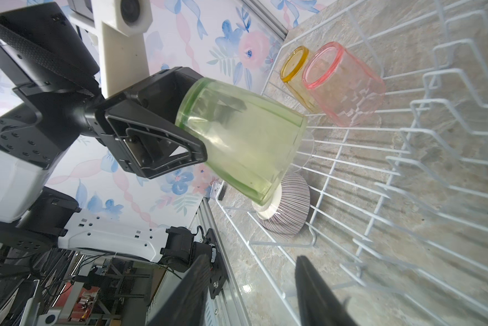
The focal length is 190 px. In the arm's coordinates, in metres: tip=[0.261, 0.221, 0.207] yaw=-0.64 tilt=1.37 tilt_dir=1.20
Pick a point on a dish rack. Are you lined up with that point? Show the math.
Dish rack: pixel (451, 174)
Where the gripper would land if it went straight down: (409, 306)
Gap right in the picture ≈ 0.091 m
Gap up in the picture ≈ 0.092 m
Picture right, in the arm's axes = (cos(yaw), sin(yaw)) = (cos(-0.64), sin(-0.64)) = (0.802, -0.597)
Picture up, in the arm's axes = (-sin(yaw), cos(yaw)) = (0.597, 0.802)
Move = gap right × picture right + gap up × picture up = 0.091 × (0.802, -0.597) + 0.092 × (0.597, 0.802) = (0.128, 0.019) m
Target = tip + move = (0.261, 0.221) + (0.128, 0.019) = (0.389, 0.240) m
Length of the move = √(0.128² + 0.019²) = 0.129 m
Lined up (within 0.02 m)? 0.129 ≥ 0.02, so no
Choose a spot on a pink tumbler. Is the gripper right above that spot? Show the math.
Pink tumbler: pixel (346, 88)
Where the gripper would land if it went straight down: (409, 306)
Gap right in the picture ≈ 0.068 m (as if seen from straight overhead; perspective puts the point's pixel left of the landing spot)
Gap up in the picture ≈ 0.199 m
Picture right, in the arm's axes = (cos(yaw), sin(yaw)) = (cos(-0.64), sin(-0.64)) = (0.802, -0.597)
Picture up, in the arm's axes = (-sin(yaw), cos(yaw)) = (0.597, 0.802)
Move = gap right × picture right + gap up × picture up = 0.068 × (0.802, -0.597) + 0.199 × (0.597, 0.802) = (0.173, 0.119) m
Target = tip + move = (0.261, 0.221) + (0.173, 0.119) = (0.434, 0.340) m
Length of the move = √(0.173² + 0.119²) = 0.210 m
Lined up (within 0.02 m)? 0.210 ≥ 0.02, so no
